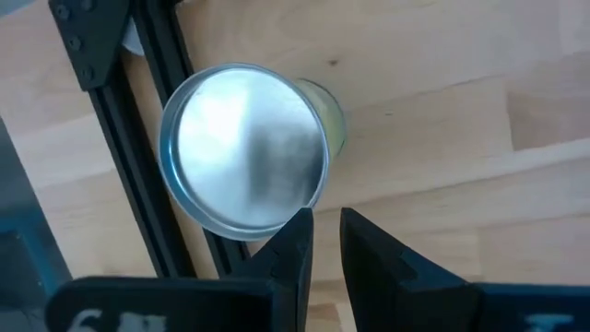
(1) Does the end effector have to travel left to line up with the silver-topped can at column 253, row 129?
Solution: Yes
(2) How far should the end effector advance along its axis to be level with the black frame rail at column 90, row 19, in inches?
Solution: ~4.4 in
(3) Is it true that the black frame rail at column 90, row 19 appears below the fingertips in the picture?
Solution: No
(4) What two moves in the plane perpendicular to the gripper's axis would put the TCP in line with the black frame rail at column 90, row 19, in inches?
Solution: Left: 5.6 in, then up: 3.2 in
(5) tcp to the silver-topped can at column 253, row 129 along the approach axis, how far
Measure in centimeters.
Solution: ~1.7 cm
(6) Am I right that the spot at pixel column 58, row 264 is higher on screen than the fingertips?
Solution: No
